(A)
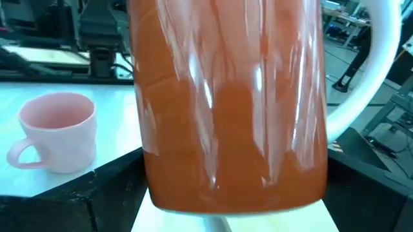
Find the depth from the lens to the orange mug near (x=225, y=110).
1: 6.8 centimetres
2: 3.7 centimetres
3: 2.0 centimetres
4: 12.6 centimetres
1: 6.8 centimetres
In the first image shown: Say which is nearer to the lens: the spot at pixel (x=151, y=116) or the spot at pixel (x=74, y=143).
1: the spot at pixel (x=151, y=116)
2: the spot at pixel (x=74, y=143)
1: the spot at pixel (x=151, y=116)
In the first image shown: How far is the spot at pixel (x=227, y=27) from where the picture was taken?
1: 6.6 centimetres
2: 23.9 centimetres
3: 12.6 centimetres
1: 6.6 centimetres
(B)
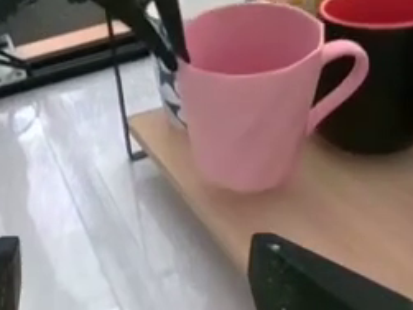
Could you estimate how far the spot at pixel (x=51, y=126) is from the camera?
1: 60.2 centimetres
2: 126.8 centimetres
1: 60.2 centimetres
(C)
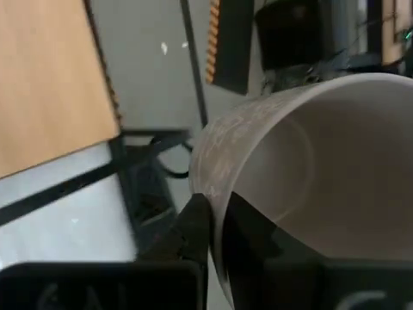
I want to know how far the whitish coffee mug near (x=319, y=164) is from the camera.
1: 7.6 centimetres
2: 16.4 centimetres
2: 16.4 centimetres
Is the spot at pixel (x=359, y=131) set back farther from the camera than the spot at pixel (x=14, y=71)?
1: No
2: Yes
1: No
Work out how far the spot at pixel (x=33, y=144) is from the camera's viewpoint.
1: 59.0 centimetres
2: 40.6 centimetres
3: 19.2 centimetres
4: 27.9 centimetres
4: 27.9 centimetres
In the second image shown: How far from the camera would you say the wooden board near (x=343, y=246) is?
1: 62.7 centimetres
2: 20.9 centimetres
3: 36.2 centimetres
3: 36.2 centimetres
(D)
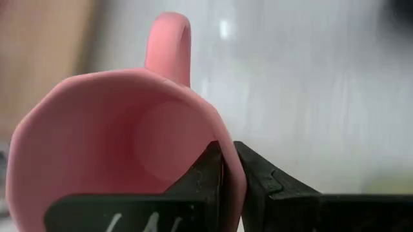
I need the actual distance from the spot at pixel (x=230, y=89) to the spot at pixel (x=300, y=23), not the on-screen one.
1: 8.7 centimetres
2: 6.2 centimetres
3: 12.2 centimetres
3: 12.2 centimetres
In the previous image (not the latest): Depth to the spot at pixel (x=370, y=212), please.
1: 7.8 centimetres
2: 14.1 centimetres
2: 14.1 centimetres
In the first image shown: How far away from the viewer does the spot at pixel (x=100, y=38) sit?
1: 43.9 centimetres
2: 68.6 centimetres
1: 43.9 centimetres
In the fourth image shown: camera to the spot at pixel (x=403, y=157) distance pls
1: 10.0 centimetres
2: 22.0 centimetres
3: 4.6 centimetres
2: 22.0 centimetres
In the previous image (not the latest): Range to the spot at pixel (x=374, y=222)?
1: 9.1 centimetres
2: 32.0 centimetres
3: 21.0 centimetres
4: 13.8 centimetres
4: 13.8 centimetres
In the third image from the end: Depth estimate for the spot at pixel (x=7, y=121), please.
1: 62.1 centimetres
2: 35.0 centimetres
1: 62.1 centimetres
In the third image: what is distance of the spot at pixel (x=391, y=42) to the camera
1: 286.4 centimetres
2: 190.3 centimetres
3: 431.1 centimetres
2: 190.3 centimetres
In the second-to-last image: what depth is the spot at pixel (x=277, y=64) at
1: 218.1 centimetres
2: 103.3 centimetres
1: 218.1 centimetres
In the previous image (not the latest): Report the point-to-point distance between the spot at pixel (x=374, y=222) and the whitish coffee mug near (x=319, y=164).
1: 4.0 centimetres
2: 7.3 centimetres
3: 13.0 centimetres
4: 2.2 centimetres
1: 4.0 centimetres
